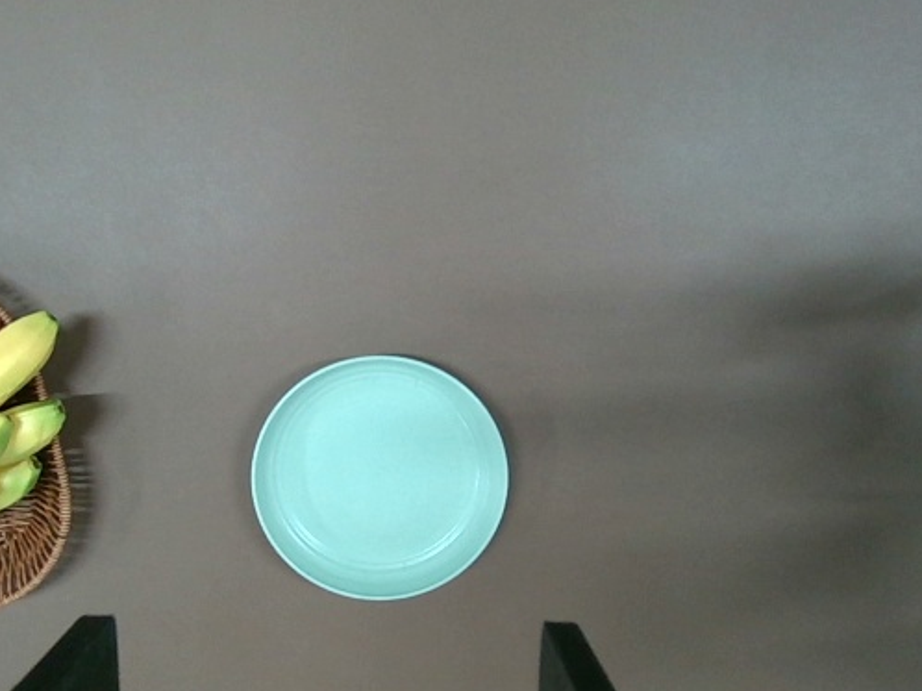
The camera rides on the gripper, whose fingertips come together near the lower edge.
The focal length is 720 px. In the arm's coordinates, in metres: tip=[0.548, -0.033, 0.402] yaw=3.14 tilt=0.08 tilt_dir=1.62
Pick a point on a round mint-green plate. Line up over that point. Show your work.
Round mint-green plate: at (380, 477)
Spot straight below the gripper: (360, 387)
Offset right in the image ≈ 0.014 m
Offset up in the image ≈ -0.073 m
Image right, in the arm's axes = (cos(yaw), sin(yaw)) = (cos(3.14), sin(3.14)) = (-1.000, 0.002)
Image up, in the arm's axes = (-sin(yaw), cos(yaw)) = (-0.002, -1.000)
Move = offset right × image right + offset up × image up = 0.014 × (-1.000, 0.002) + (-0.073) × (-0.002, -1.000) = (-0.014, 0.073) m
Goal = tip + move = (0.548, -0.033) + (-0.014, 0.073) = (0.534, 0.040) m
Distance to move = √((-0.014)² + 0.073²) = 0.074 m
Lined up to begin with (within 0.02 m)? 0.074 ≥ 0.02, so no
